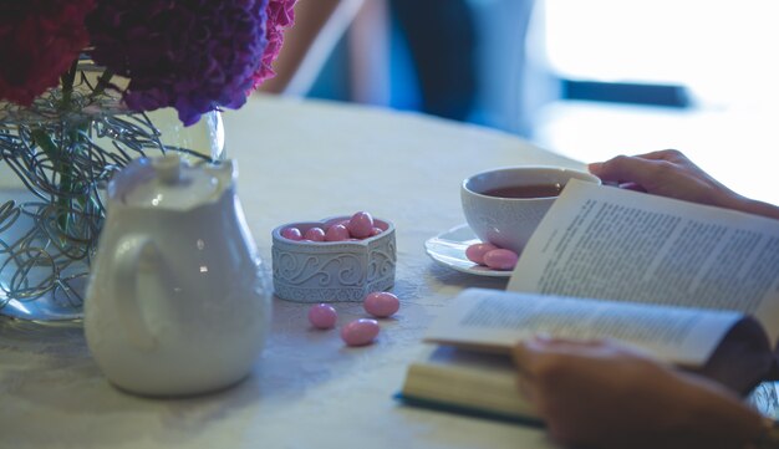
Test: the white ceramic teapot width greater than 200 mm? (yes/no)
Answer:
no
Depth of the ceramic candy bowl from the viewer (millimetres)? Number only.
Answer:
1145
Which thing is bigger actually, the teapot lid or the ceramic candy bowl?
Answer:
ceramic candy bowl
Between the white ceramic teapot and the cup of tea, which is nearer the lens?
Answer:
white ceramic teapot
